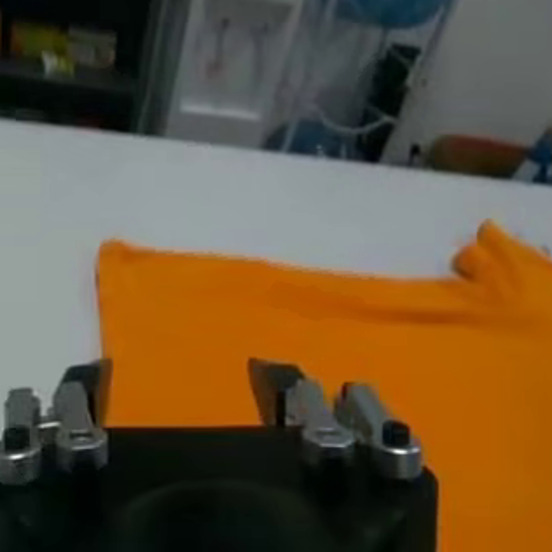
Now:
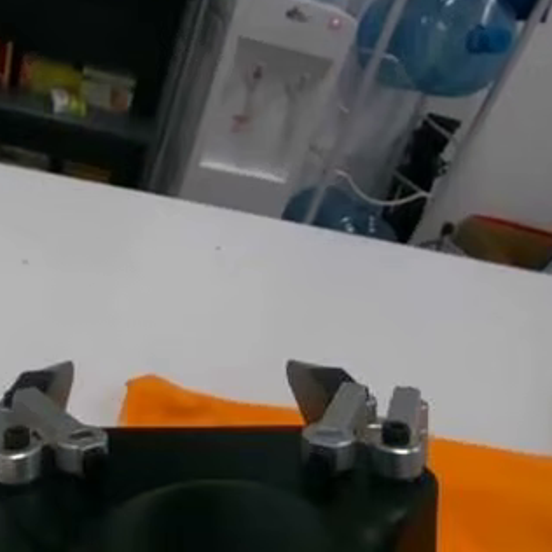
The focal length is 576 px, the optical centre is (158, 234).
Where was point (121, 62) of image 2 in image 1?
[102, 21]
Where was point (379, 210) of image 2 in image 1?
[353, 137]
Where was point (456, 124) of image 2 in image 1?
[416, 52]
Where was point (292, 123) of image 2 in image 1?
[261, 64]
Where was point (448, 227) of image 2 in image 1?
[415, 148]
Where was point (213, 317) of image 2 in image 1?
[160, 209]
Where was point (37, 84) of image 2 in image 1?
[27, 48]
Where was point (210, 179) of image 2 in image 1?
[191, 121]
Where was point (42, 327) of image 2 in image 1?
[51, 219]
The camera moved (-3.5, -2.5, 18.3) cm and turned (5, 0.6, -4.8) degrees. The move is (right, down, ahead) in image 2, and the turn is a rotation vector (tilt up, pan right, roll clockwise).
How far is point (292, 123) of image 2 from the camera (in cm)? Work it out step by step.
Match in image 1: (261, 64)
Lens distortion: small
With the camera's turn undone = (261, 64) rotated by (-5, -0.6, 4.8) degrees = (264, 126)
Disparity in x = 264 - 292 = -28 px
Pixels from centre = 264 - 158 = 106 px
Depth = (focal length * move right - pixels from centre * move ahead) / disparity = (576 * (-3.5) - 106 * 18.3) / (-28) = (-2016 - 1939.8) / (-28) = -3955.8 / (-28) = 141.3 cm
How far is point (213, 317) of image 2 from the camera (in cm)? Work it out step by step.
Match in image 1: (160, 209)
Lens distortion: small
With the camera's turn undone = (160, 209) rotated by (-5, -0.6, 4.8) degrees = (154, 259)
Disparity in x = 154 - 213 = -59 px
Pixels from centre = 154 - 158 = -4 px
Depth = (focal length * move right - pixels from centre * move ahead) / disparity = (576 * (-3.5) - (-4) * 18.3) / (-59) = (-2016 - (-73.2)) / (-59) = -1942.8 / (-59) = 32.9 cm
